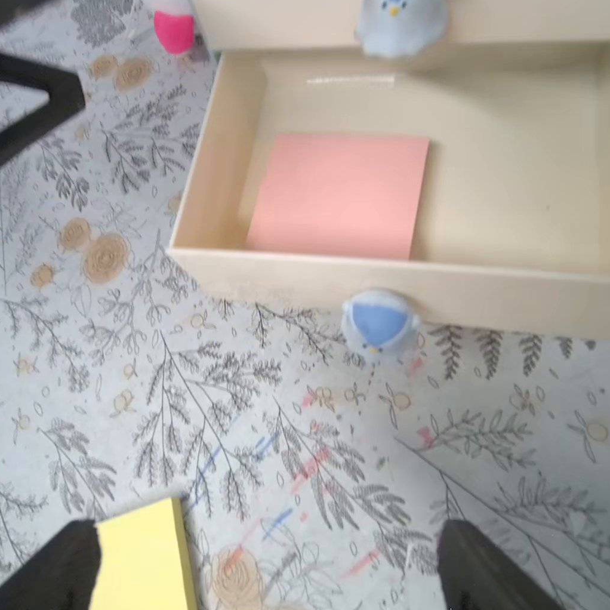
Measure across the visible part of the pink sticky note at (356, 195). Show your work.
Real size ≈ 7.6 cm
Endpoints: (259, 189), (420, 199)
Apparent size = √((420 - 259)² + (199 - 189)²) = 161 px
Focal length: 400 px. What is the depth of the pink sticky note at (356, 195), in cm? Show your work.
Depth = focal length × real size / apparent size = 400 × 7.6 / 161 = 18.9 cm
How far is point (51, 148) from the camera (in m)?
0.368
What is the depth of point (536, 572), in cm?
17.9
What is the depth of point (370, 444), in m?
0.214
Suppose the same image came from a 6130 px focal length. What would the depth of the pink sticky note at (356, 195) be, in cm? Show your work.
Depth = focal length × real size / apparent size = 6130 × 7.6 / 161 = 289.4 cm
